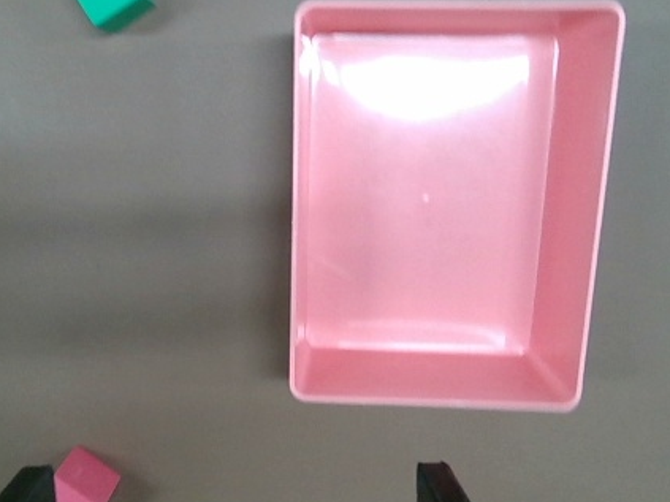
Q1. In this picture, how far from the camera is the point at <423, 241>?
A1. I'd estimate 597 millimetres.

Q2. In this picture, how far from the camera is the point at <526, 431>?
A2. I'd estimate 642 millimetres.

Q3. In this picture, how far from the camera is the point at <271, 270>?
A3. I'd estimate 602 millimetres.

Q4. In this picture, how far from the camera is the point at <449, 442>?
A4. I'd estimate 644 millimetres.

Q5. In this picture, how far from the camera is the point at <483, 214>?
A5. I'd estimate 591 millimetres.

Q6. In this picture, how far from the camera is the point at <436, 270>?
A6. I'd estimate 604 millimetres.

